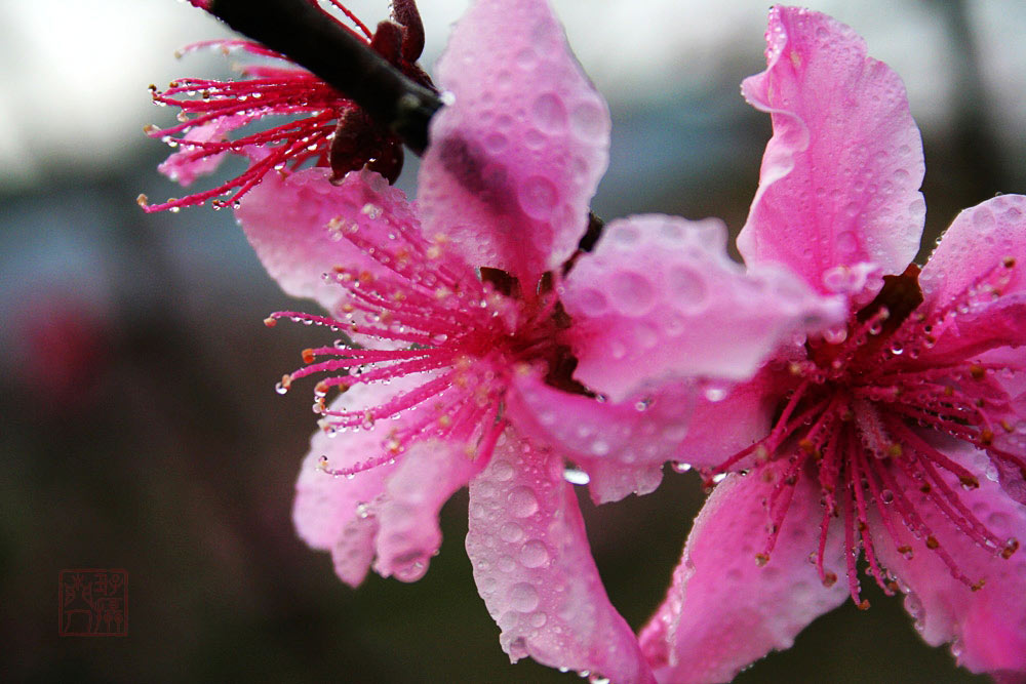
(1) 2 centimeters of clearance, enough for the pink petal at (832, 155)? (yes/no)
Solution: Yes.
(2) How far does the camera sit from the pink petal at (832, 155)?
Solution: 5.4 centimeters.
